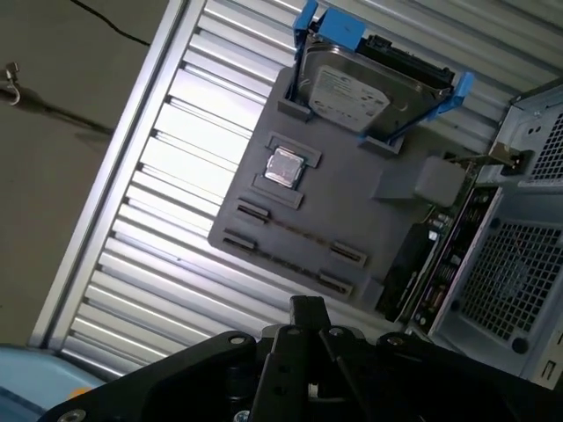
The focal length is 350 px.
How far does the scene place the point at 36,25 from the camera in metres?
1.115

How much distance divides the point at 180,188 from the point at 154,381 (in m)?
0.305

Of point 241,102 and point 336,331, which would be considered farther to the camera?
point 241,102

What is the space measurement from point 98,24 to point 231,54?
3.385ft

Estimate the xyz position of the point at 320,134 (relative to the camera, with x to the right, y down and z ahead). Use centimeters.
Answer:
(4.0, -8.4, 36.6)

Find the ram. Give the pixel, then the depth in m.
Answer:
(406, 265), 0.316 m

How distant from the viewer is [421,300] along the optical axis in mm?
369

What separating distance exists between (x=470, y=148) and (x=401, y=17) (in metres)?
0.160

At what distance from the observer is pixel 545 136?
31.6 centimetres

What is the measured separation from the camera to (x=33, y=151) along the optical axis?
44.93 inches

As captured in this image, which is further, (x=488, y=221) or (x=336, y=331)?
(x=488, y=221)

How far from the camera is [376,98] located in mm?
262

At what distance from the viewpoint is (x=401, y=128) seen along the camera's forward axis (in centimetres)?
29.9

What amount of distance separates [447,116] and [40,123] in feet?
4.106

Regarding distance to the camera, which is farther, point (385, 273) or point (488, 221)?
point (385, 273)

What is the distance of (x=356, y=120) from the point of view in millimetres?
323

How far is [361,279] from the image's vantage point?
1.228ft

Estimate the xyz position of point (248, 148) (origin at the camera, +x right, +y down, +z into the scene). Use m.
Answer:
(-0.036, -0.071, 0.367)

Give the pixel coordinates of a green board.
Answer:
(444,255)
